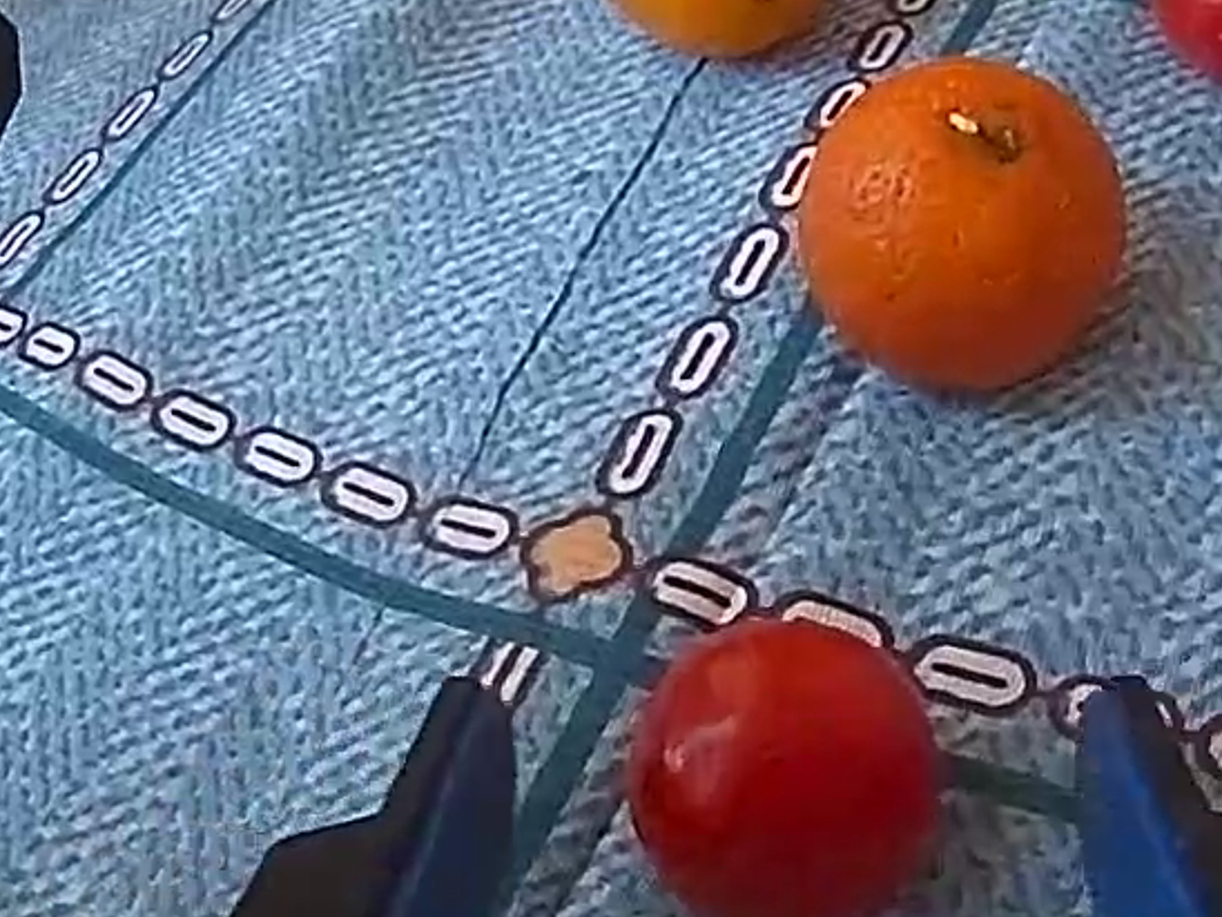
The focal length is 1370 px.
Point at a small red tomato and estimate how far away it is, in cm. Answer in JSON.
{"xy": [779, 775], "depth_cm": 11.2}
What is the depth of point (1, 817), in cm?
14.0
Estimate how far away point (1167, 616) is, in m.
0.14
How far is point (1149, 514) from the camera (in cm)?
14.9
